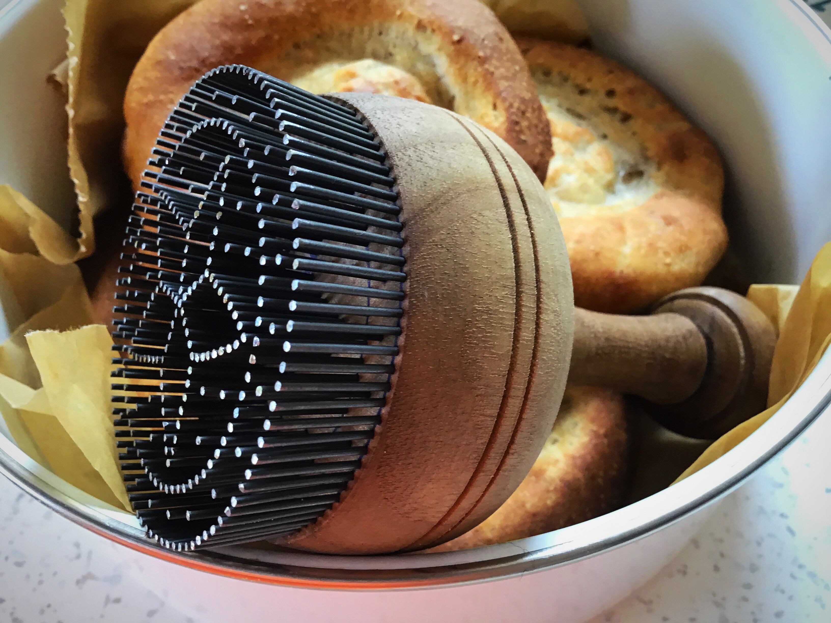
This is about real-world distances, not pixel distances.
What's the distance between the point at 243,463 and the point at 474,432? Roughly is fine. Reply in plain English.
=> They're about 4 cm apart.
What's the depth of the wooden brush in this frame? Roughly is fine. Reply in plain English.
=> Close to 17 cm.
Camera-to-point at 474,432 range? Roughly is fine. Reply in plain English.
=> It's 18 cm away.
